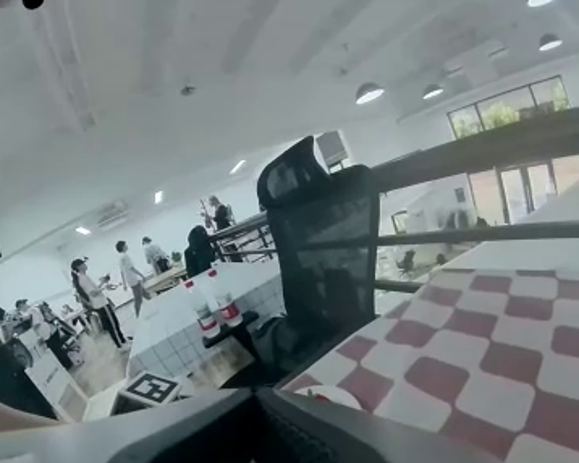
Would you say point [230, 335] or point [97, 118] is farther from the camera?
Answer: Point [97, 118]
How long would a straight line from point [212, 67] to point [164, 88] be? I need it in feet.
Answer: 2.8 feet
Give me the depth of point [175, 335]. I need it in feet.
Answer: 2.9 feet
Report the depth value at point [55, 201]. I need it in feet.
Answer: 11.2 feet
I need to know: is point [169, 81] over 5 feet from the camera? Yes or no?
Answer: Yes
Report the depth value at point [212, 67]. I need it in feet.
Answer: 11.9 feet
